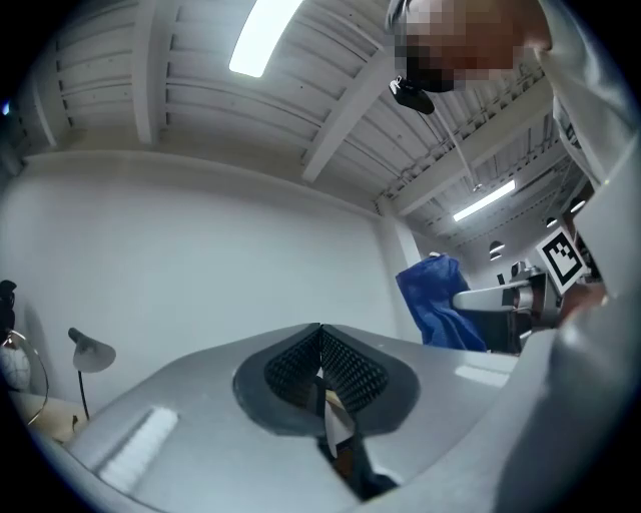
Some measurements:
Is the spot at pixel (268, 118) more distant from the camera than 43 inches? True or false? True
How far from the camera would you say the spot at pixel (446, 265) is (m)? Roughly 0.176 meters
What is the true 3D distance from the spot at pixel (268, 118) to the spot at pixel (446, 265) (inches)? Roughly 97.0 inches
